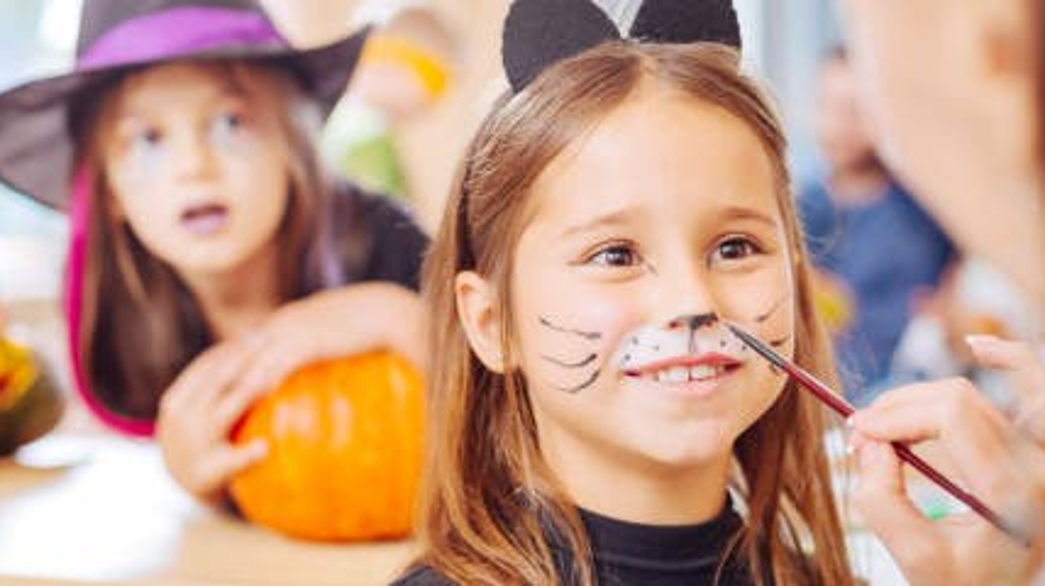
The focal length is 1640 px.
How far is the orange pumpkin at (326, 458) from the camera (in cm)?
119.7
